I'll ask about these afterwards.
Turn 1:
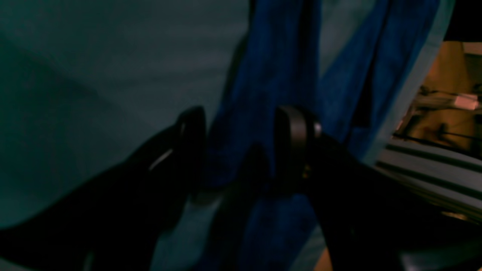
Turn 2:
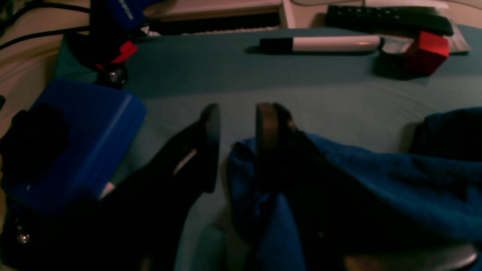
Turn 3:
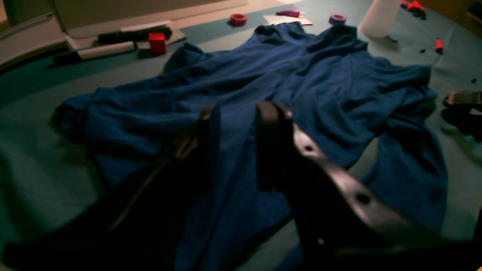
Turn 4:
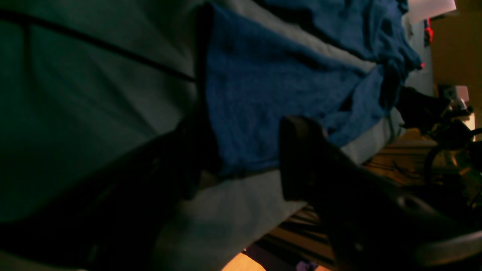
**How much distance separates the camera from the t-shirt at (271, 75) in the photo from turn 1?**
13 cm

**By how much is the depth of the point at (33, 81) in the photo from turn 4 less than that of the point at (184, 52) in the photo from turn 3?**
29 cm

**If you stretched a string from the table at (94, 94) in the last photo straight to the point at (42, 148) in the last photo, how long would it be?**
3 cm

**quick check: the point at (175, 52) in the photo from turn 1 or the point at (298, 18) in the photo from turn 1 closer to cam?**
the point at (175, 52) in the photo from turn 1

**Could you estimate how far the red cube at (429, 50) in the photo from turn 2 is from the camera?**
20 cm

